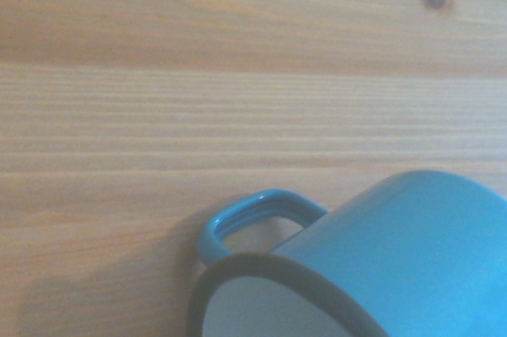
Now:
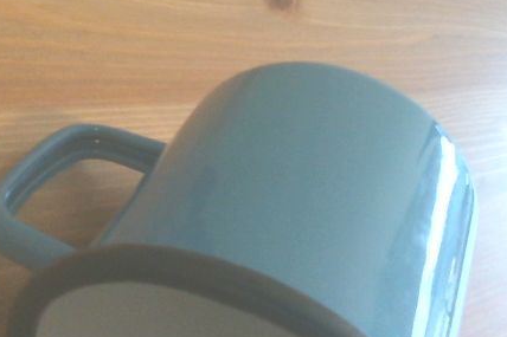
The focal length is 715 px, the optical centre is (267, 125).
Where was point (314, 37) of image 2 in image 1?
[463, 31]
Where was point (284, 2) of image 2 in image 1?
[439, 3]
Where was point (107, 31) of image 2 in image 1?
[298, 22]
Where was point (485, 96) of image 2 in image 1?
out of view
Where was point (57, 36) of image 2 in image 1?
[265, 25]
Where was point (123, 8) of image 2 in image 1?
[311, 7]
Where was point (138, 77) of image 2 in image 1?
[318, 55]
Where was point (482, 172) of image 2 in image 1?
out of view
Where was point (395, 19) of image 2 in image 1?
out of view
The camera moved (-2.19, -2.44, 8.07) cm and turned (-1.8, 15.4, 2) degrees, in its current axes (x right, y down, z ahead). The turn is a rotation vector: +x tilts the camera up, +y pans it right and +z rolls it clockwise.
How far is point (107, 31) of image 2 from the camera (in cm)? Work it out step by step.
Same point in image 1: (298, 22)
Lens distortion: small
Corrected for the turn = (298, 22) rotated by (1.8, -15.4, -2) degrees = (98, -2)
Parallax in y = -2 - 31 = -33 px
Pixels from centre = -2 - 125 = -127 px
Depth = (focal length · move down - pixels from centre · move ahead) / parallax = (715 · (-2.44) - (-127) · 8.07) / (-33) = (-1744.6 - (-1024.89)) / (-33) = -719.71 / (-33) = 21.8 cm
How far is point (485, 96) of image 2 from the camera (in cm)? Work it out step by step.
Same point in image 1: out of view, so can't triangulate
Depth ≈ 35.7 cm
